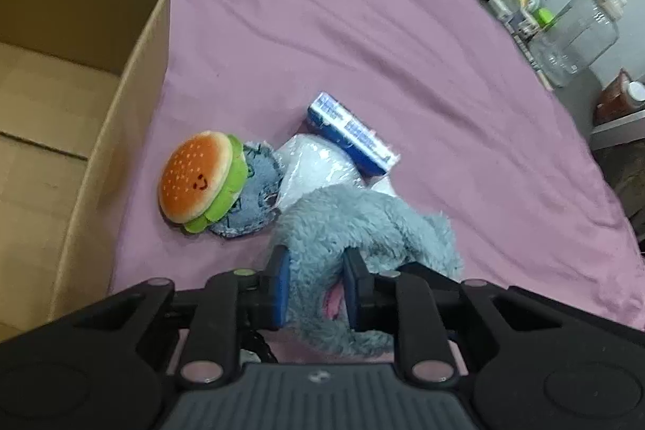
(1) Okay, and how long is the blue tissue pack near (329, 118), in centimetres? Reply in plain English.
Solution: A ruler laid along the blue tissue pack near (329, 118) would read about 6.8 centimeters.
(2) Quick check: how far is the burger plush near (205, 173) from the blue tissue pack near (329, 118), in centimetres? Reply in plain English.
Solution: The burger plush near (205, 173) and the blue tissue pack near (329, 118) are 9.4 centimeters apart.
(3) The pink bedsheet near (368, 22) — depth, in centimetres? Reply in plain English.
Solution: The pink bedsheet near (368, 22) appears at a camera distance of 38.3 centimeters.
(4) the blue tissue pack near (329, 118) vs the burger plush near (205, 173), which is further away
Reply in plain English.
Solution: Between the blue tissue pack near (329, 118) and the burger plush near (205, 173), the more distant from the lens is the blue tissue pack.
